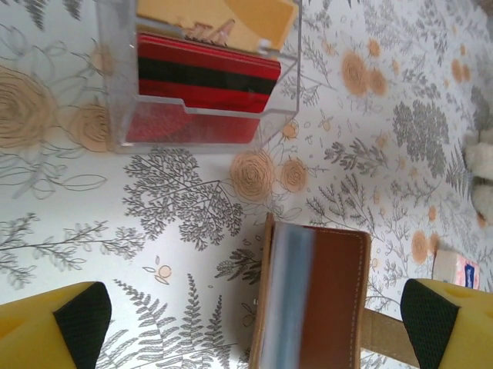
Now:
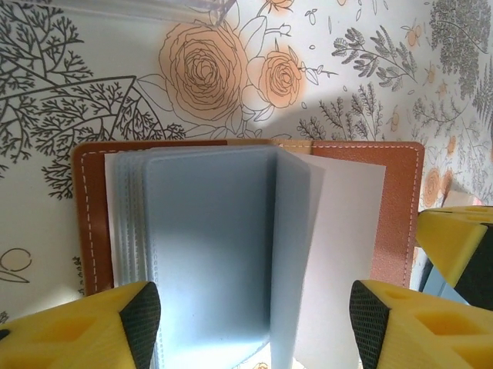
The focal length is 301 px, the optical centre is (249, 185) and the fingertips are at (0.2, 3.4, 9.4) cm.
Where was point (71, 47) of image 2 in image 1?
[194, 169]
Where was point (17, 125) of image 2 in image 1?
[171, 206]
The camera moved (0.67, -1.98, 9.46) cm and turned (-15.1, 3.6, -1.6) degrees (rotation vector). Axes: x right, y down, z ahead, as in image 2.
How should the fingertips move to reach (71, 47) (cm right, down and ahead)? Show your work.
In image 1: (194, 169)
Lens distortion: small
Without the rotation = (194, 169) rotated by (15.1, -3.6, 1.6) degrees = (172, 84)
Shift in x = 172 - 71 = 101 px
Pixels from centre = 172 - 249 = -77 px
Depth = (focal length · move right - pixels from centre · move ahead) / shift = (301 · 0.67 - (-77) · 9.46) / 101 = (201.67 - (-728.42)) / 101 = 930.09 / 101 = 9.2 cm
Right of the camera = (x - centre x) · depth / focal length = (71 - 249) · 9.2 / 301 = -5.4 cm
Down from the camera = (y - centre y) · depth / focal length = (47 - 185) · 9.2 / 301 = -4.2 cm
From the fingertips = (right, down, depth) - fingertips = (-5.4, -4.2, 9.2) - (0.2, 3.4, 9.4) = (-5.6, -7.6, -0.2) cm
Between the fingers? no
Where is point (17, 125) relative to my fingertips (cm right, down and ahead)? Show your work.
In image 1: (171, 206)
Lens distortion: small
Without the rotation = (171, 206) rotated by (15.1, -3.6, 1.6) degrees = (149, 123)
Shift in x = 149 - 17 = 132 px
Pixels from centre = 149 - 249 = -100 px
Depth = (focal length · move right - pixels from centre · move ahead) / shift = (301 · 0.67 - (-100) · 9.46) / 132 = (201.67 - (-946)) / 132 = 1147.67 / 132 = 8.7 cm
Right of the camera = (x - centre x) · depth / focal length = (17 - 249) · 8.7 / 301 = -6.7 cm
Down from the camera = (y - centre y) · depth / focal length = (125 - 185) · 8.7 / 301 = -1.7 cm
From the fingertips = (right, down, depth) - fingertips = (-6.7, -1.7, 8.7) - (0.2, 3.4, 9.4) = (-6.9, -5.1, -0.7) cm
Between the fingers? no
